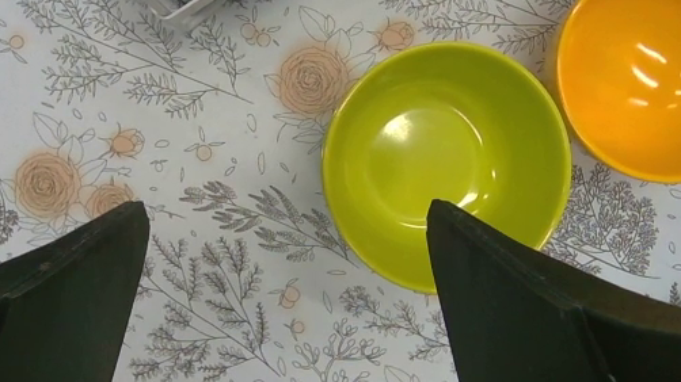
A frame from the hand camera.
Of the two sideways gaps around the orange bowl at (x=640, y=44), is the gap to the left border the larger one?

Yes

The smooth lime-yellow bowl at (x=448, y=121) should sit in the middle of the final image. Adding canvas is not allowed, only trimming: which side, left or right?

Left

